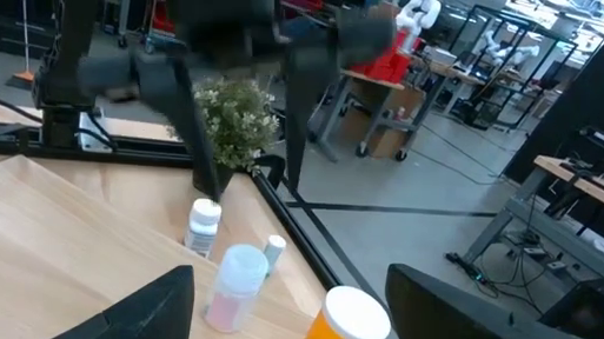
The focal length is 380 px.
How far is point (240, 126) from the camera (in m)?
0.581
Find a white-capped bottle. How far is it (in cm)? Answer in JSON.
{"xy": [201, 230], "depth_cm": 51.3}
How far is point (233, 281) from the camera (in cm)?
25.5
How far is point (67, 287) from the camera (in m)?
0.269
